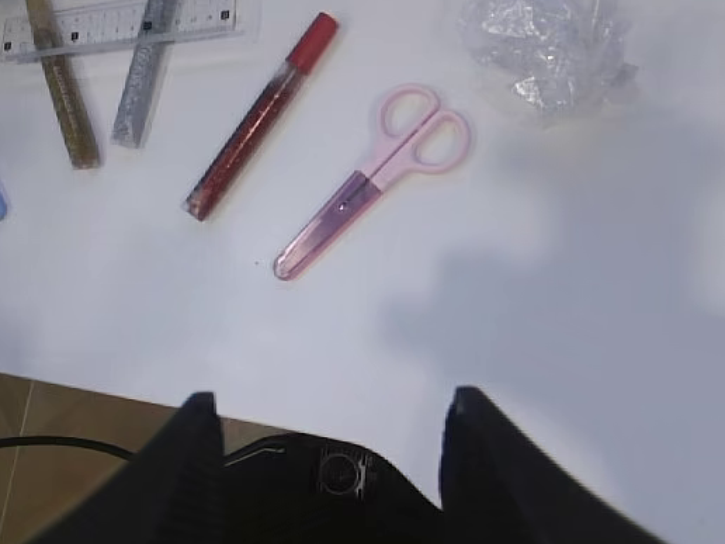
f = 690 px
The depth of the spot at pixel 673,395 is 0.302 m.
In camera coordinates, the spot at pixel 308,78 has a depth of 0.378 m.
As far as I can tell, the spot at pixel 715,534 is 0.289 m from the camera.
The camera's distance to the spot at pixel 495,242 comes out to 0.334 m.
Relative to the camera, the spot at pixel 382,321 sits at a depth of 0.342 m.
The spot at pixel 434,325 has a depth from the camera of 0.335 m.
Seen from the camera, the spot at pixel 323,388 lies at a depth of 0.345 m.
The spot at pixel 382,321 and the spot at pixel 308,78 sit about 0.141 m from each other.
